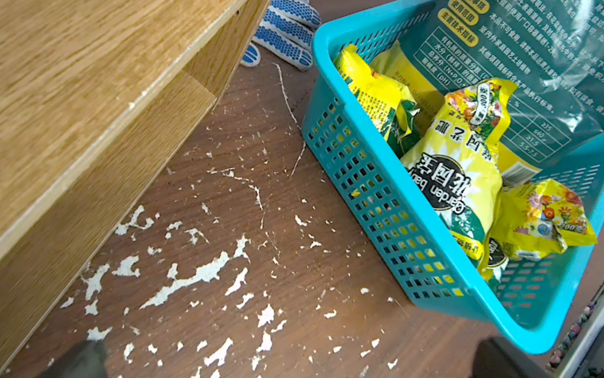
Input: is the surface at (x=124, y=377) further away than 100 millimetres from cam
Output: Yes
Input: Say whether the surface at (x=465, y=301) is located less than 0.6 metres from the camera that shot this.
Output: Yes
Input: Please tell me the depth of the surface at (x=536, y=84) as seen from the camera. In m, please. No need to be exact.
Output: 0.33
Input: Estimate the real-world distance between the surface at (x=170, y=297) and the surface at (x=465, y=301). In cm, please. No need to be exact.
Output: 21
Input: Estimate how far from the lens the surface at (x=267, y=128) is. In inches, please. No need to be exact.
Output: 14
